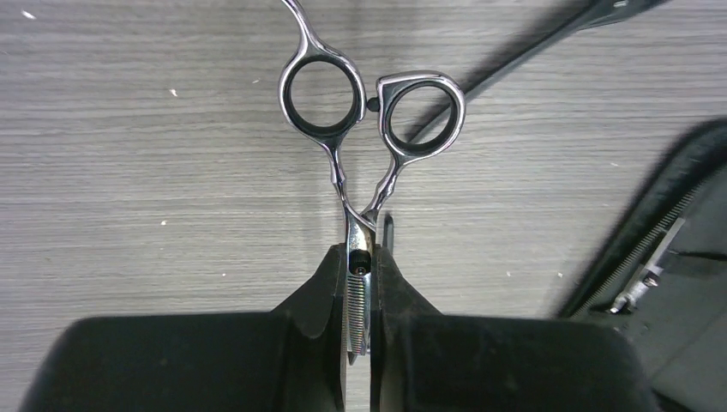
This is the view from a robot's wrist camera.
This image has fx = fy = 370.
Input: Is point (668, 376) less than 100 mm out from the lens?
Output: no
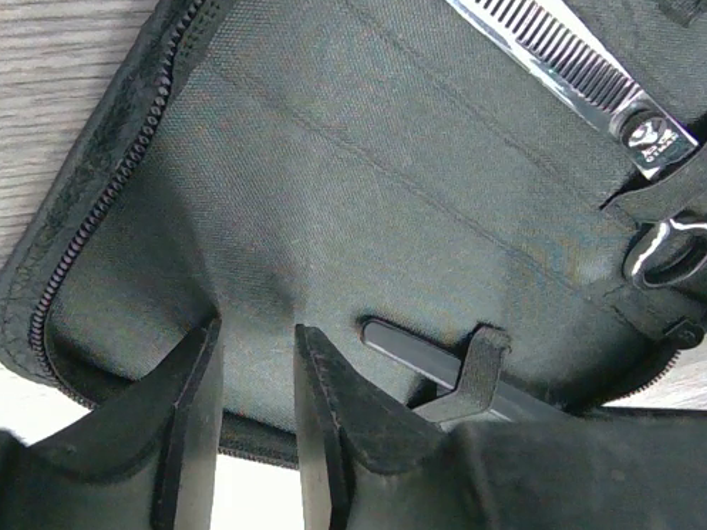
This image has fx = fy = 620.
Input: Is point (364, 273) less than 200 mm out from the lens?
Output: yes
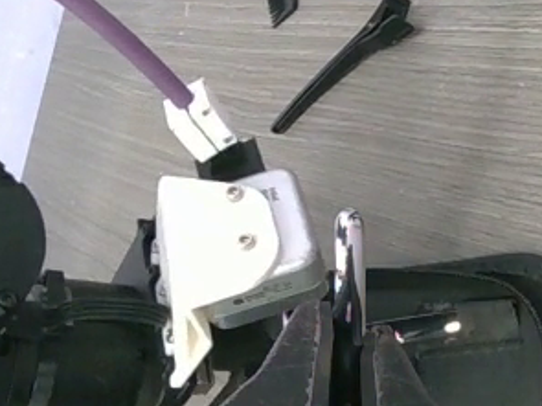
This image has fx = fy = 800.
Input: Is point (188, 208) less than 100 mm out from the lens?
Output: no
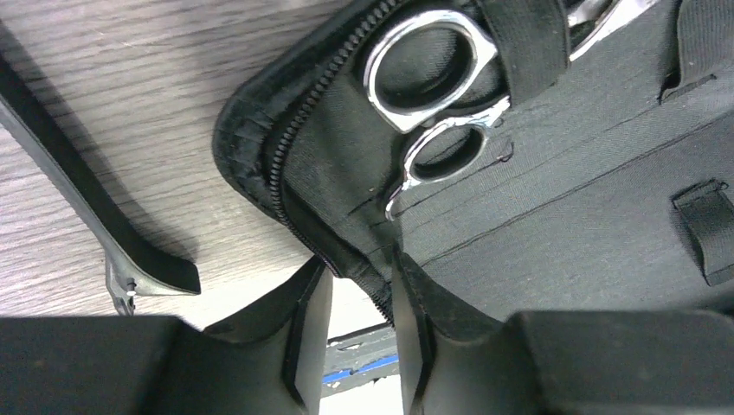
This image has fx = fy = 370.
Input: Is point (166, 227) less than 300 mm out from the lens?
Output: yes
